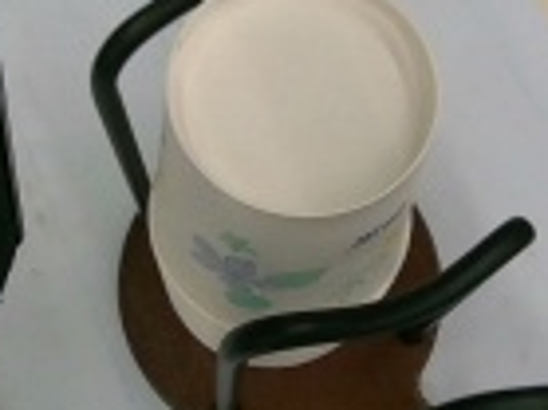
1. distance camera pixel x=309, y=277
189 mm
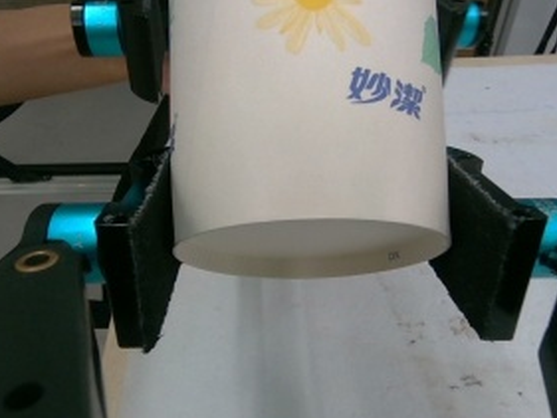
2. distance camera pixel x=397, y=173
78 mm
